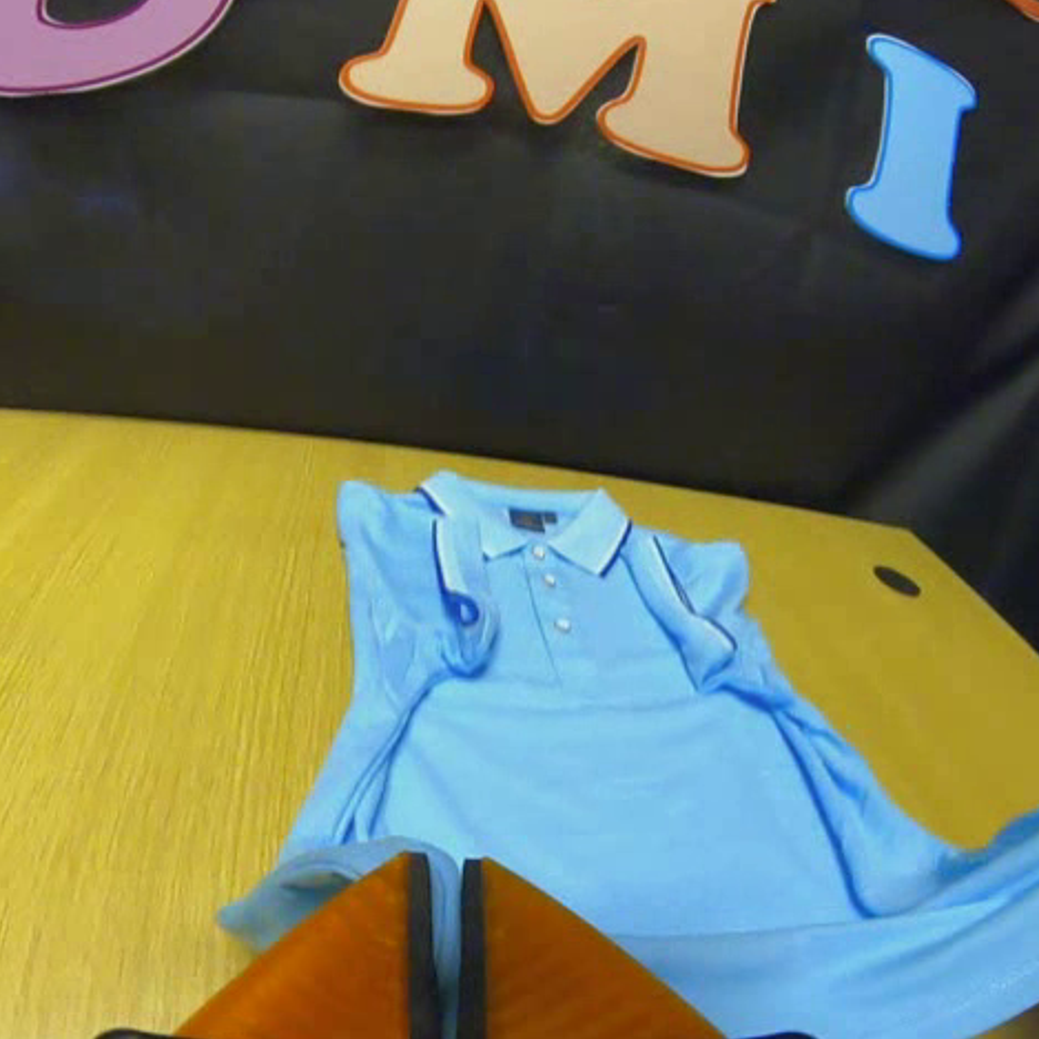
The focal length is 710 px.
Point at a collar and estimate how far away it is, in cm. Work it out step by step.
Pixel: (590, 532)
Edge pixels: (434, 506), (625, 535)
Span in the image = sqrt((625 - 434)^2 + (535 - 506)^2) = 193 px
Physical span: about 13.9 cm
Distance from the camera = focal length * physical span / span in the image = 710 * 13.9 / 193 = 51.1 cm
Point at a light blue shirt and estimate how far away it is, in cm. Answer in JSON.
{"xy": [590, 743], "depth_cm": 32.0}
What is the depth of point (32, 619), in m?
0.32
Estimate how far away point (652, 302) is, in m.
0.53
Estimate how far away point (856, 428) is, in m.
0.61
